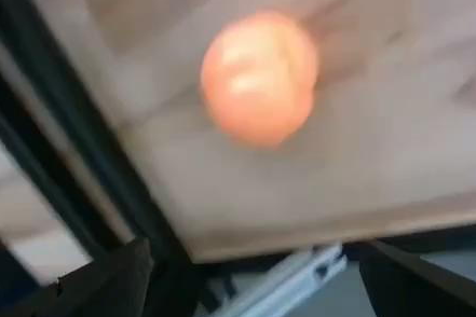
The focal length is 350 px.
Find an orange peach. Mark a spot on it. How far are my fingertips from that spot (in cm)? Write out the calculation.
Where the fingertips would meet: pixel (256, 254), depth ≈ 11.0 cm
Orange peach: pixel (260, 76), depth ≈ 14.5 cm
Forward = object depth - fingertip depth = 14.5 - 11.0 = 3.5 cm
Right of the fingertips ≈ 0.5 cm
Down from the fingertips ≈ -6.8 cm
Straight-line distance = √(forward² + right² + down²) = √(3.5² + 0.5² + (-6.8)²) = 7.7 cm
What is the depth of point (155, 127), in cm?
22.8
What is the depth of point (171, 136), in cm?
22.9
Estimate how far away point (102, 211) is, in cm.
28.0
